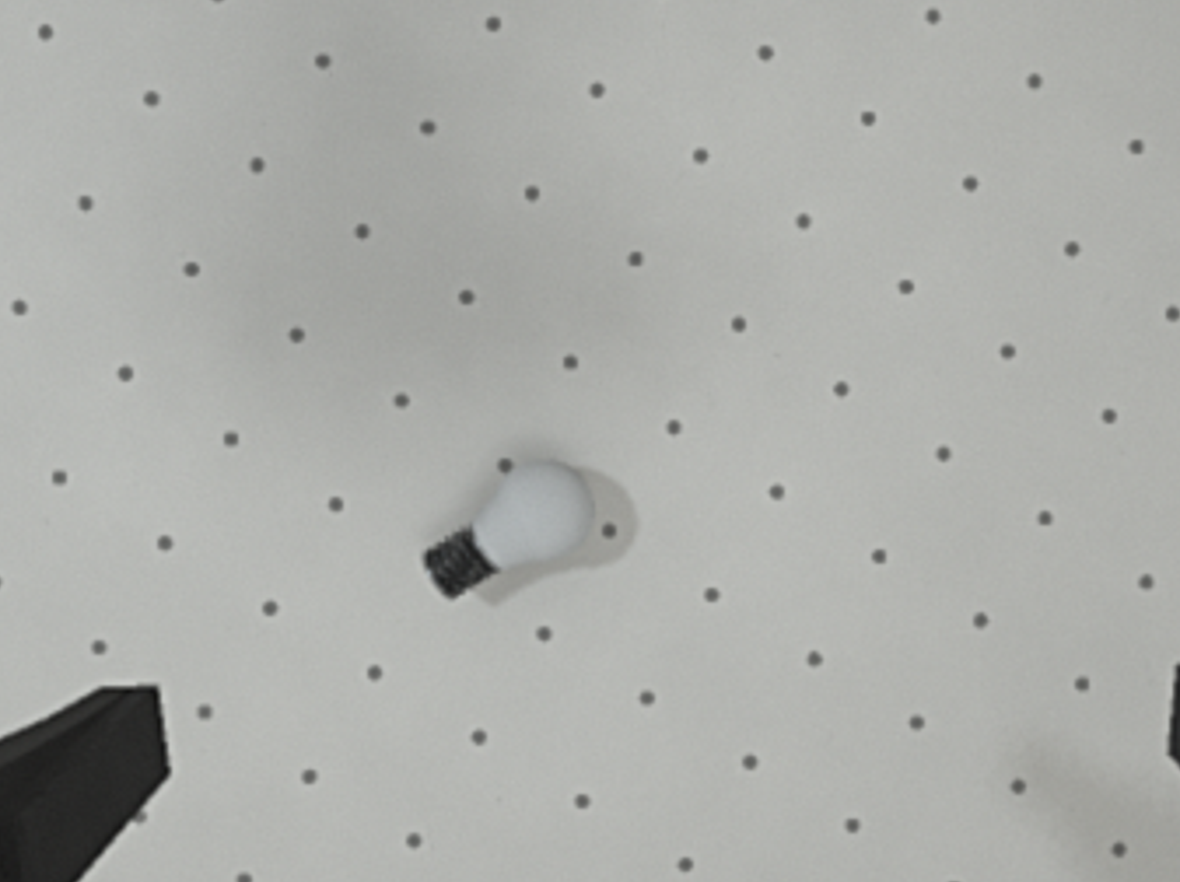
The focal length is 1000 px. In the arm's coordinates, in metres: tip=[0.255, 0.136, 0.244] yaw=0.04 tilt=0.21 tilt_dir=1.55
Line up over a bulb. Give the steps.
Bulb: at (516, 526)
Going straight down, the gripper lands at: (658, 524)
Offset right in the picture ≈ -0.038 m
Offset up in the picture ≈ 0.003 m
Picture right, in the arm's axes = (cos(yaw), sin(yaw)) = (cos(0.04), sin(0.04)) = (0.999, 0.040)
Picture up, in the arm's axes = (-sin(yaw), cos(yaw)) = (-0.040, 0.999)
Move = offset right × picture right + offset up × picture up = -0.038 × (0.999, 0.040) + 0.003 × (-0.040, 0.999) = (-0.038, 0.001) m
New position = tip + move = (0.255, 0.136) + (-0.038, 0.001) = (0.217, 0.137) m
Distance to move = √((-0.038)² + 0.001²) = 0.038 m
Already lined up (within 0.02 m)? 0.038 ≥ 0.02, so no
